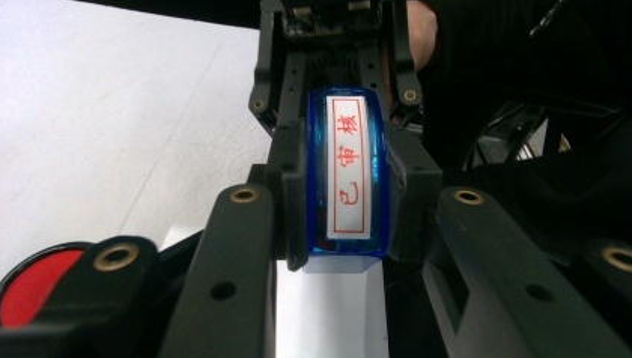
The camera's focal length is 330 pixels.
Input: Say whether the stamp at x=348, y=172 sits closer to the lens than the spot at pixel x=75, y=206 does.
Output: Yes.
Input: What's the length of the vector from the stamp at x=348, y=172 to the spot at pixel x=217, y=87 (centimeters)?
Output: ~30.9 centimeters.
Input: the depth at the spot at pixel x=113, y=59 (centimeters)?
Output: ~38.0 centimeters.
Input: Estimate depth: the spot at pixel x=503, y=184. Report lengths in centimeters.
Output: ~33.1 centimeters.
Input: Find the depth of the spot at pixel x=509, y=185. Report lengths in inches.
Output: ~13.0 inches.
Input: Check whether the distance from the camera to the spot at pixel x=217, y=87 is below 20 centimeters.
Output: No.
